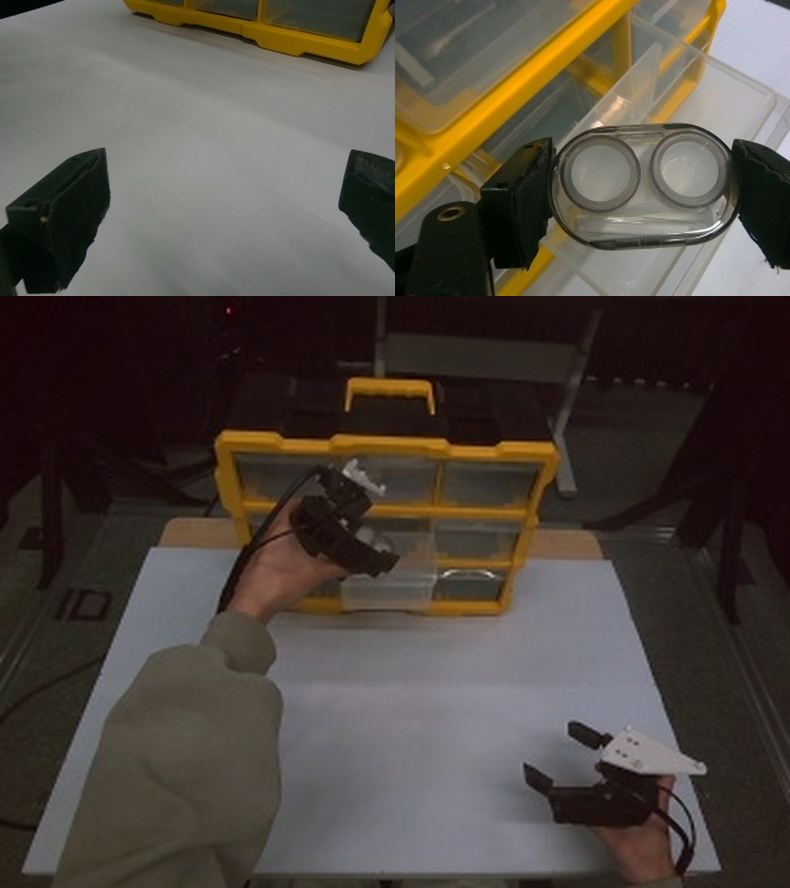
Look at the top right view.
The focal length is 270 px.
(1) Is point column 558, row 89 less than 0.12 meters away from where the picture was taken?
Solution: no
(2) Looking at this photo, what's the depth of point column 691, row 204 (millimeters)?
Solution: 72 millimeters
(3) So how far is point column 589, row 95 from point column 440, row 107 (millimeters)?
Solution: 157 millimeters
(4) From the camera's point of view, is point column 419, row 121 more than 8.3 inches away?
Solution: no
